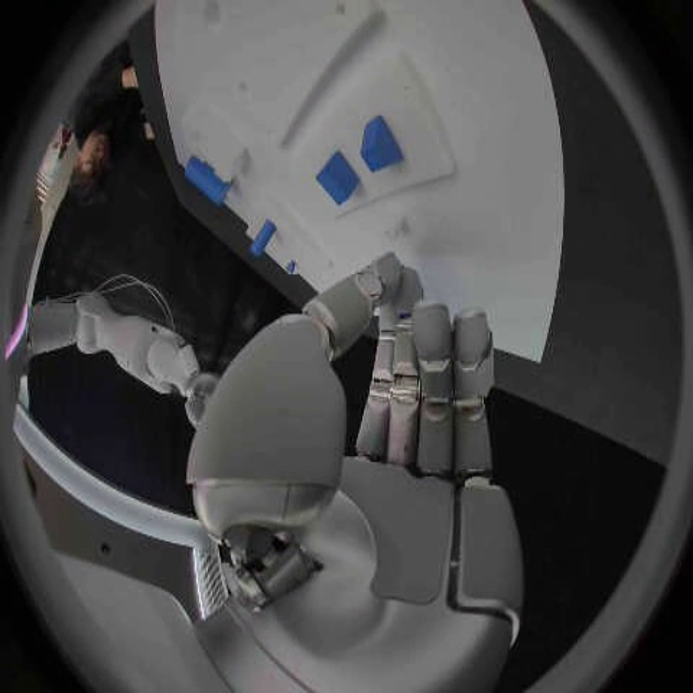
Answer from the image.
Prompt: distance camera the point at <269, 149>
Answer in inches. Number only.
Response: 4.9

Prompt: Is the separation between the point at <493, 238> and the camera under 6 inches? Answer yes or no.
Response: Yes

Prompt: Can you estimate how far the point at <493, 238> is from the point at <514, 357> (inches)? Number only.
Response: 5.6

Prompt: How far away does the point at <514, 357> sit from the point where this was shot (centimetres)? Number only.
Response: 17.3

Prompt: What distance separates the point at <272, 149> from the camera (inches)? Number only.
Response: 4.9

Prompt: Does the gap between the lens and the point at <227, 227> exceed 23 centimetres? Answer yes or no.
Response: Yes

